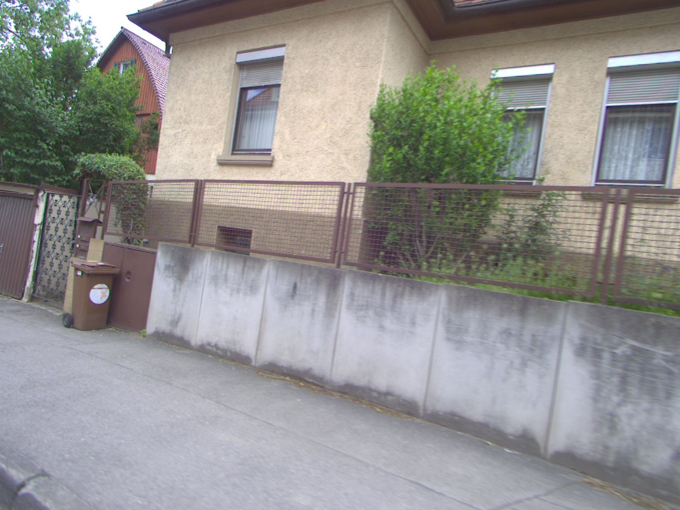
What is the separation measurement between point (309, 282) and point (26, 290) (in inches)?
247

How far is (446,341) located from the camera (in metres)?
3.69

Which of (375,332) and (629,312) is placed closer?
(629,312)

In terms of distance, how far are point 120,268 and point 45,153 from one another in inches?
213

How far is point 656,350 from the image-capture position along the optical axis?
297 cm

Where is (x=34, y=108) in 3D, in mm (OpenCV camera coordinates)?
(-6515, -2996, 8977)

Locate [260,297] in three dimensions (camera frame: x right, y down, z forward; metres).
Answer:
(-0.90, 0.47, 4.77)

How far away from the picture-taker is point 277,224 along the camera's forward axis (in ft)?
20.8

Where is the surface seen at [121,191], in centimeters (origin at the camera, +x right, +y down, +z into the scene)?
(-361, -100, 692)

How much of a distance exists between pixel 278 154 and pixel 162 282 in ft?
8.21

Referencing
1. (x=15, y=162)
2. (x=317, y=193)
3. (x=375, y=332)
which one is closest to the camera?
(x=375, y=332)

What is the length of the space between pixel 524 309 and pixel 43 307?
302 inches

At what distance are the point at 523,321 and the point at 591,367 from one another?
1.84 ft

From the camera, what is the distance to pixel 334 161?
5985 mm

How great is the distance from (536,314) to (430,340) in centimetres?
91

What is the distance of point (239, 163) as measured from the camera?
6.83 meters

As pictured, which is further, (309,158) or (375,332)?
(309,158)

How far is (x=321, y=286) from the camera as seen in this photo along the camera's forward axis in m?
4.39

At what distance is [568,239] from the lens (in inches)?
218

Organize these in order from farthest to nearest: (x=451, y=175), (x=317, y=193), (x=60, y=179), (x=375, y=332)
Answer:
(x=60, y=179) → (x=317, y=193) → (x=451, y=175) → (x=375, y=332)

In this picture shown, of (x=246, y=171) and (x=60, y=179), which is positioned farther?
(x=60, y=179)

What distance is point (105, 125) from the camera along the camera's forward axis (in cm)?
1083

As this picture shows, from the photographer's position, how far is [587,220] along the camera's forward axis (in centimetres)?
562
